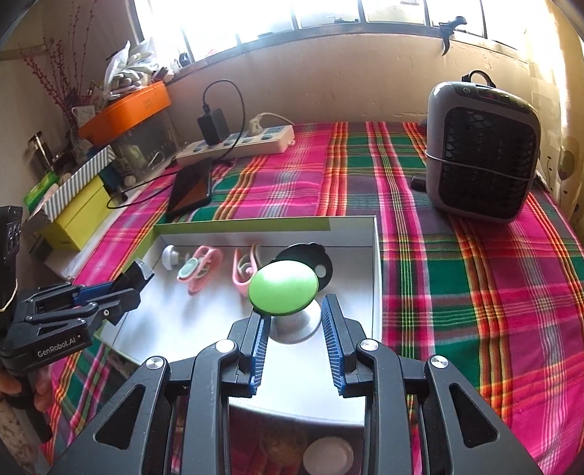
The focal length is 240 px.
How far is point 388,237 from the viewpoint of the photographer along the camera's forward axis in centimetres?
20.3

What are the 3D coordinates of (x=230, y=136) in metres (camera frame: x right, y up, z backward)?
(-0.128, 0.209, -0.444)

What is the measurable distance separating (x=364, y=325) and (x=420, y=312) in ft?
0.144

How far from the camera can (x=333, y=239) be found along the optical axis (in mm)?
198

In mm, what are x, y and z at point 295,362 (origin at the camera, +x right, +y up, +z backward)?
(2, -84, -142)

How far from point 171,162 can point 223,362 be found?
0.574 m

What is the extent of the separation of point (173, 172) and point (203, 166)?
122 mm

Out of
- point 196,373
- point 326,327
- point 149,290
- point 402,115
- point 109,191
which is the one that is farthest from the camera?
point 109,191

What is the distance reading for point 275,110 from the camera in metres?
0.488

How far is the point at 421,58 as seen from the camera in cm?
31.2

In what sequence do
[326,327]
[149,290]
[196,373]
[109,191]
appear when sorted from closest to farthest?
1. [196,373]
2. [326,327]
3. [149,290]
4. [109,191]

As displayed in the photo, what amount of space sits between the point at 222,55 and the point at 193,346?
58.3 cm

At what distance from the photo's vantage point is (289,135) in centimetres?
39.8

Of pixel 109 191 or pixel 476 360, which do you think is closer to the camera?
pixel 476 360

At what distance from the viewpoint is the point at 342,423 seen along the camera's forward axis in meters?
0.096

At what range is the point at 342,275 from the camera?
0.602 feet

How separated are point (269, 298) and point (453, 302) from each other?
141mm

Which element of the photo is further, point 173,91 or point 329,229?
point 173,91

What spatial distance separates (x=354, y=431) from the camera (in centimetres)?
9.4

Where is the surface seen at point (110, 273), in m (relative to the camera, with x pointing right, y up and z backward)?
(-0.258, -0.050, -0.258)

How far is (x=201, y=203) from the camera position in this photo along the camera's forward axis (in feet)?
1.018

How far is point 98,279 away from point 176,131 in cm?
47.6

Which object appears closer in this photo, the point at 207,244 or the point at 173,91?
the point at 207,244
